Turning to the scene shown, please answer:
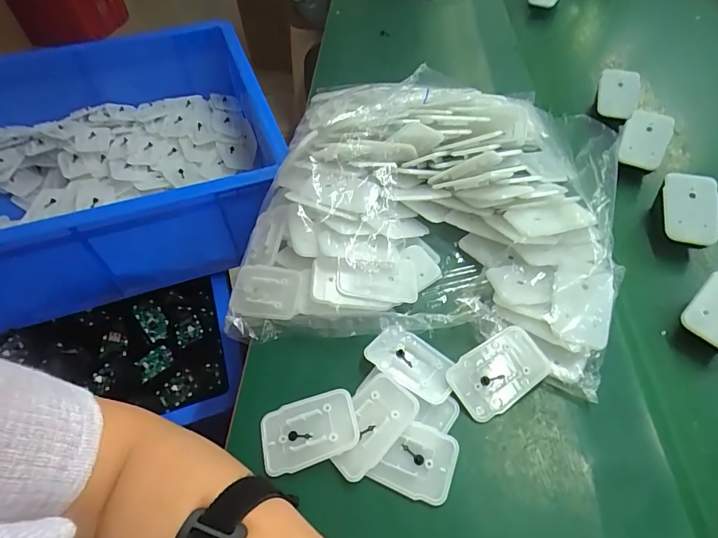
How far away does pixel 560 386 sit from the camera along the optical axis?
0.30m

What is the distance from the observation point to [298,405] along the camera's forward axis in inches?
11.98

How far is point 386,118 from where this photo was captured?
394 mm

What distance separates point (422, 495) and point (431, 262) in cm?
18.5

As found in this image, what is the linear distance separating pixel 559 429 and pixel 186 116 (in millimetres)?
593

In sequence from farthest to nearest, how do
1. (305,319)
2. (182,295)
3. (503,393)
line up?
(182,295)
(305,319)
(503,393)

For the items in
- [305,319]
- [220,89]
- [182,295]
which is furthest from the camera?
[220,89]

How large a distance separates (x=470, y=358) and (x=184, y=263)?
1.178 feet

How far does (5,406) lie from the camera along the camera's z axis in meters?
0.20

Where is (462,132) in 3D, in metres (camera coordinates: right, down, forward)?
(0.097, -0.127, 0.392)

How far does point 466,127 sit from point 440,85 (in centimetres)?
5.0

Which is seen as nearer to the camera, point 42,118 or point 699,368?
point 699,368

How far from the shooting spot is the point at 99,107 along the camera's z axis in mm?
594

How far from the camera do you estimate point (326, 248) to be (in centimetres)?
34.0

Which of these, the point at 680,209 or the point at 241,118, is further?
the point at 241,118

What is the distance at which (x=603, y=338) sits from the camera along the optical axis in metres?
0.30

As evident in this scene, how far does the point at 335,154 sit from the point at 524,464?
293 mm

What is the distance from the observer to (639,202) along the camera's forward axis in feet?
1.38

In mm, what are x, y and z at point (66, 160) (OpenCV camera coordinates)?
(-391, -145, 561)

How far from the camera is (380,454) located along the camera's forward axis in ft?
0.92

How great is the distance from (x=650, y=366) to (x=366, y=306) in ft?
0.71

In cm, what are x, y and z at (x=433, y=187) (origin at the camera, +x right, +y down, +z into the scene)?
(6.9, -7.6, 39.1)
